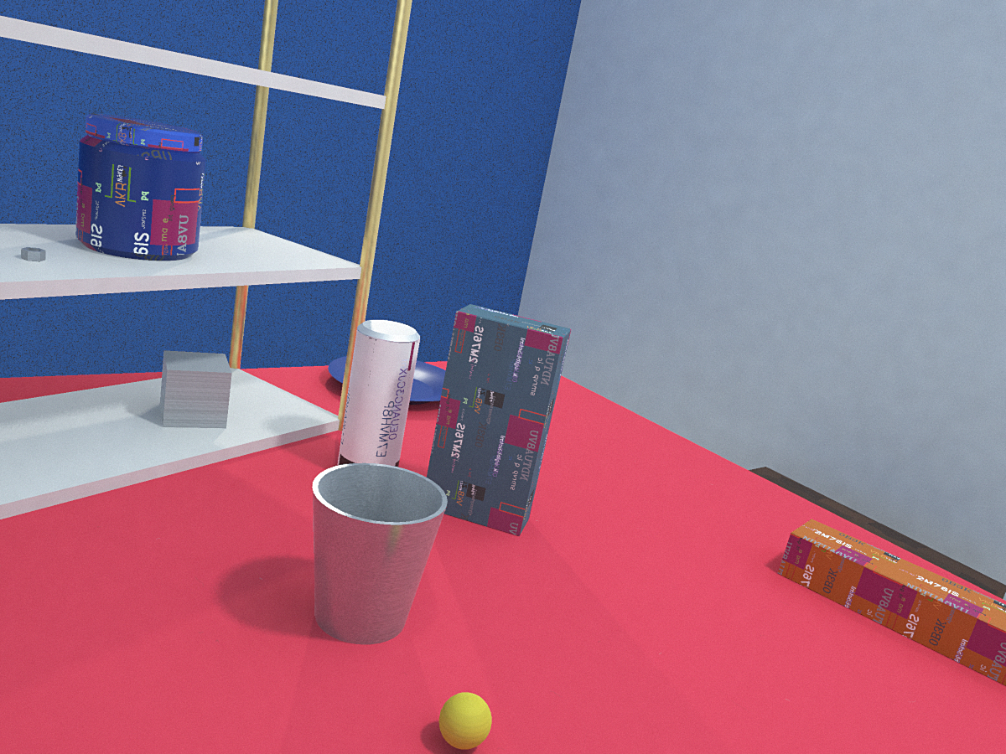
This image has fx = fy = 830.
Measured from the camera, the jar near 139,188 is 61 cm away.
Looking at the spot at 247,254 and the nut near 33,254, the camera sits closer to the nut near 33,254.
The segment joining the nut near 33,254 and the jar near 139,188 has a length of 9 cm.
The block near 194,389 is at a depth of 72 cm.
Seen from the camera, the spot at 600,291 lies further off than the can near 379,393 by about 308 cm.
